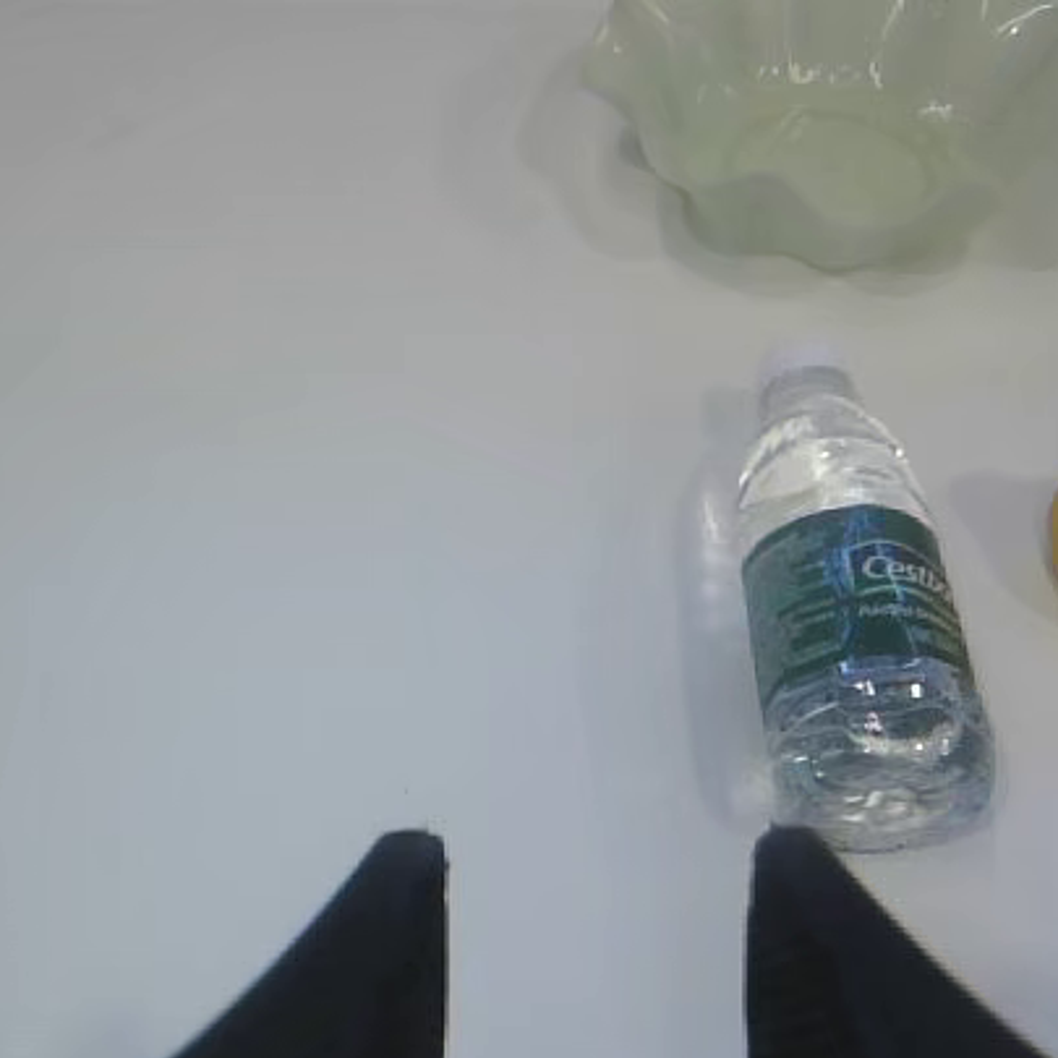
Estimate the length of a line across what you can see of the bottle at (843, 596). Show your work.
Actual span ≈ 5.5 cm
Endpoints: (749, 610), (946, 582)
Span in the image = √((946 - 749)² + (610 - 582)²) = 199 px
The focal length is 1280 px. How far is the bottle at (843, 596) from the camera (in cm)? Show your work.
Distance from the camera = focal length · actual span / span in the image = 1280 · 5.5 / 199 = 35.4 cm
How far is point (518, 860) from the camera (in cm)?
36.6
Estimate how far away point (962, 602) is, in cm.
42.5
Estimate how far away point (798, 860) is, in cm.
11.0
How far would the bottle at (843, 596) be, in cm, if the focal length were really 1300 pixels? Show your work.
Distance from the camera = focal length · actual span / span in the image = 1300 · 5.5 / 199 = 35.9 cm
